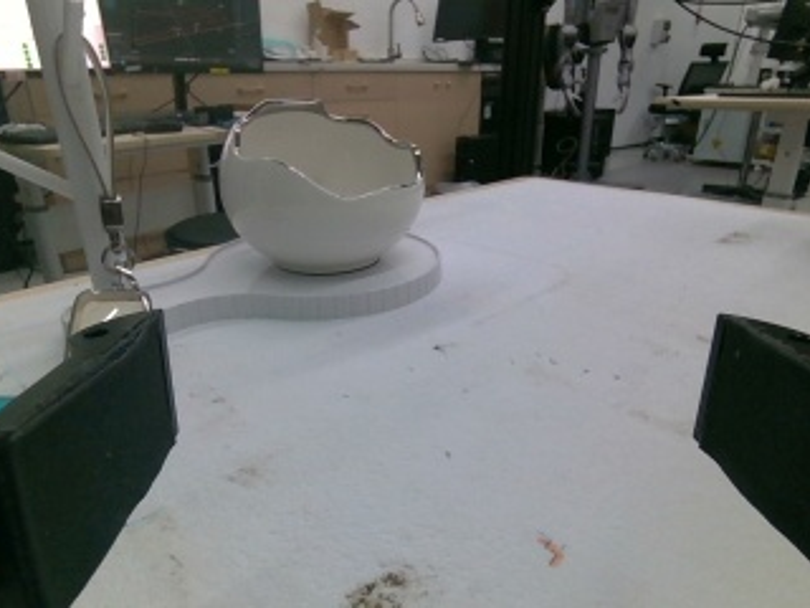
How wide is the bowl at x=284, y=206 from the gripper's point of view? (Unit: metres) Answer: 0.125
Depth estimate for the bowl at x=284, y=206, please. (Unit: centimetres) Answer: 32.2
